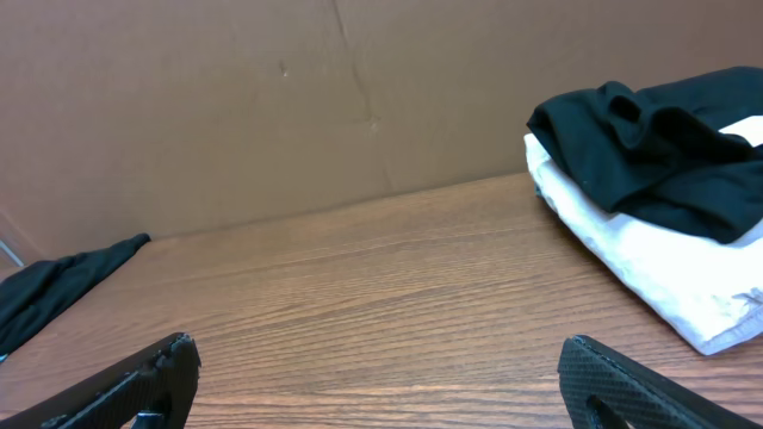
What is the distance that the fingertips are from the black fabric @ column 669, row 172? Around 318 millimeters
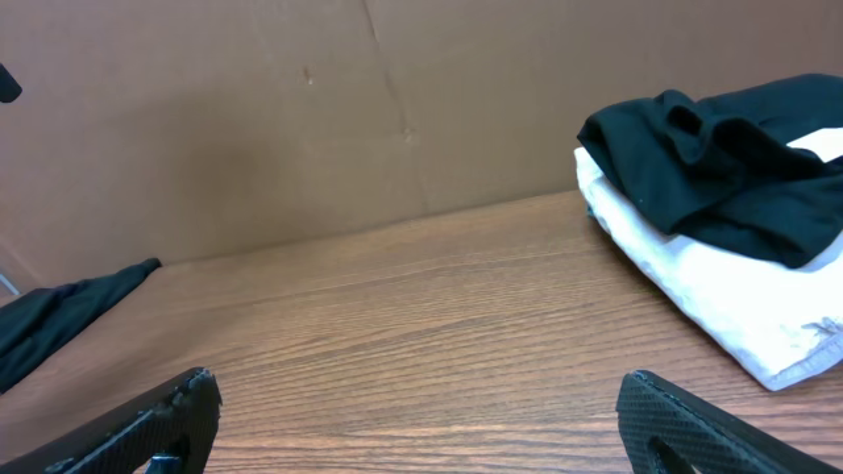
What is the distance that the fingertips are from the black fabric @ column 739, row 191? Around 319 millimeters
